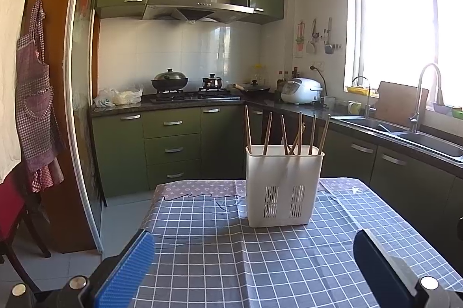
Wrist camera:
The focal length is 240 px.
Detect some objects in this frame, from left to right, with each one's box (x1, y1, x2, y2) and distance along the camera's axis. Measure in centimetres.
- black cooking pot: [152, 68, 188, 91], 181.2 cm
- white rice cooker: [281, 77, 322, 105], 179.1 cm
- stainless steel sink: [331, 116, 407, 133], 142.8 cm
- wooden cutting board: [374, 81, 429, 128], 135.5 cm

